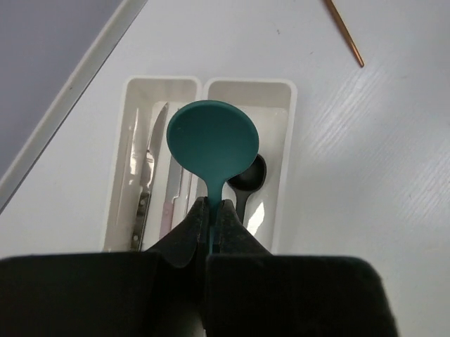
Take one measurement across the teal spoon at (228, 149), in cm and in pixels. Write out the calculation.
Actual size ≈ 3.7 cm
Endpoints: (189, 171), (257, 134)
Apparent size = √((257 − 189)² + (171 − 134)²) = 77 px
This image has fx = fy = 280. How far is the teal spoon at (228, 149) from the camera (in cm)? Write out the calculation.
Depth = focal length × actual size / apparent size = 280 × 3.7 / 77 = 13.5 cm
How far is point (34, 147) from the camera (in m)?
0.41
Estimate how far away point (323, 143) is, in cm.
31.5
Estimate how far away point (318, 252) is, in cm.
30.6
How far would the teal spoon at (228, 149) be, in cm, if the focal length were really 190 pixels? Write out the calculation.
Depth = focal length × actual size / apparent size = 190 × 3.7 / 77 = 9.1 cm
